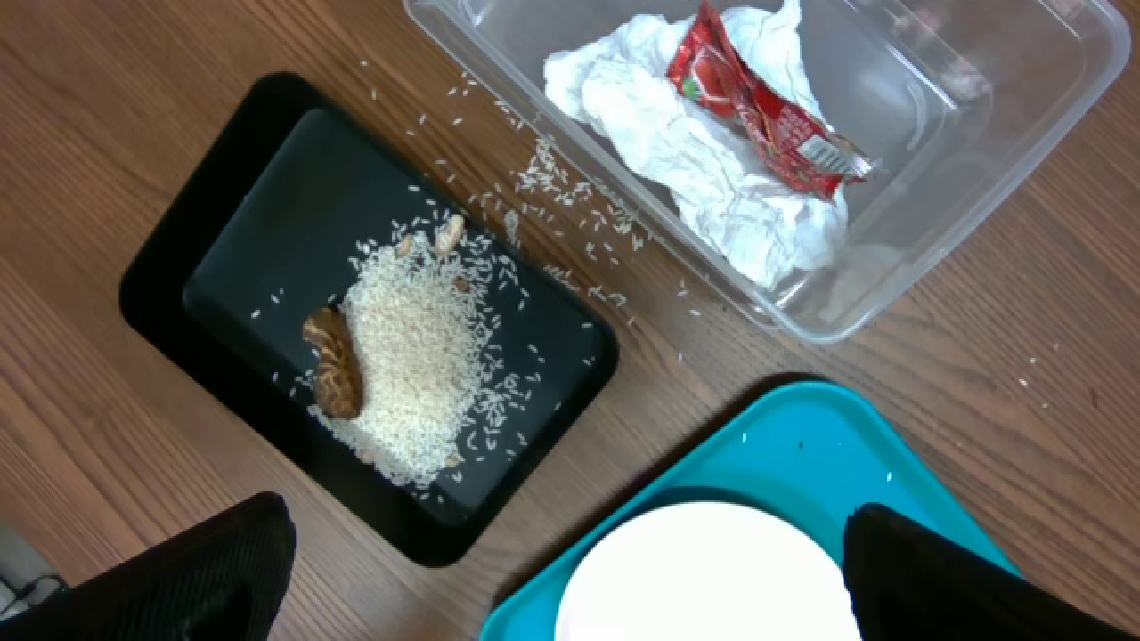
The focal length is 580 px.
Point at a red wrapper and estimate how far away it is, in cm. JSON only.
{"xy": [813, 159], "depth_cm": 30.0}
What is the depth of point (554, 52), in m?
0.358
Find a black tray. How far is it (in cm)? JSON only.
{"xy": [294, 193], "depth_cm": 37.5}
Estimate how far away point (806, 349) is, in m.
0.355
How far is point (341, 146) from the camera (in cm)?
37.0
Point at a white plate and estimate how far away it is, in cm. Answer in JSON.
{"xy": [706, 570], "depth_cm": 36.1}
